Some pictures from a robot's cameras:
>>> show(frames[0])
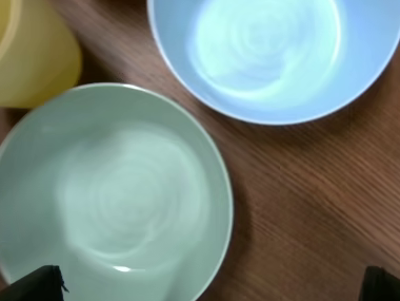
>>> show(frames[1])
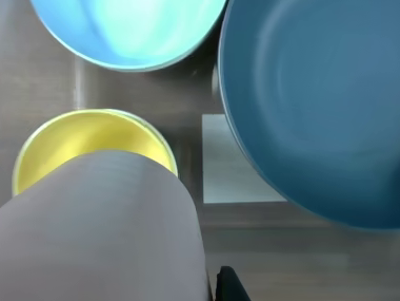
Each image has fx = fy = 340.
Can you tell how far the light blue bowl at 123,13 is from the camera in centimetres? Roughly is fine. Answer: Its depth is about 25 centimetres.
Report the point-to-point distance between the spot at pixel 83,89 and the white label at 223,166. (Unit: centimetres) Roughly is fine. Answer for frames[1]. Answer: It comes to 13 centimetres.
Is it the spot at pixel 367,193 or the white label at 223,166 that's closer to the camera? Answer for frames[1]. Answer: The spot at pixel 367,193 is closest.
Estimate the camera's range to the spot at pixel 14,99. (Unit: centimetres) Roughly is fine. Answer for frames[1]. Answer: 28 centimetres.
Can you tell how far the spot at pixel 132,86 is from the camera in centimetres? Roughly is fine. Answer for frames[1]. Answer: Around 28 centimetres.
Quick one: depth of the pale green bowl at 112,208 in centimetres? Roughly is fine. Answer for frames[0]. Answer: Estimated at 21 centimetres.
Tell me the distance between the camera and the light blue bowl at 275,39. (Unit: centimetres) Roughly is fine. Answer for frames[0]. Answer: 20 centimetres.
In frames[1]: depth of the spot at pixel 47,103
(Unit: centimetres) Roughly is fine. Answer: 28 centimetres.
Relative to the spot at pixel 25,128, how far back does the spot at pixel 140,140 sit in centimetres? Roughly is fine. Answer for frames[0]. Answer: By about 3 centimetres.
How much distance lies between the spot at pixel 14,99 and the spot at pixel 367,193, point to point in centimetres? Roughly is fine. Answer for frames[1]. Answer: Straight line: 28 centimetres.
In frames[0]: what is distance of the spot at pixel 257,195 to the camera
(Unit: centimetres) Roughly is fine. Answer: It's about 20 centimetres away.
